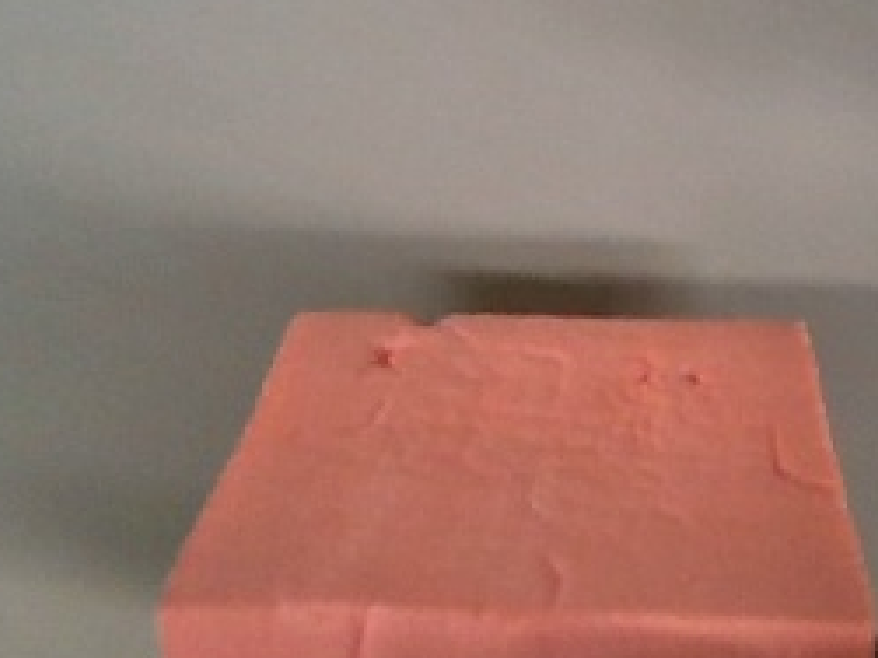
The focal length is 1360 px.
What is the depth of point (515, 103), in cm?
18.4
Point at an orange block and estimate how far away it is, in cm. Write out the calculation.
Position in the image: (522, 617)
Opposite edges: (166, 649), (872, 649)
Apparent size = 872 - 166 = 706 px
Actual size ~ 5.9 cm
Depth = focal length * actual size / apparent size = 1360 * 5.9 / 706 = 11.4 cm
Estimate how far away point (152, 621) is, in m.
0.207
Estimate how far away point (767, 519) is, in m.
0.125
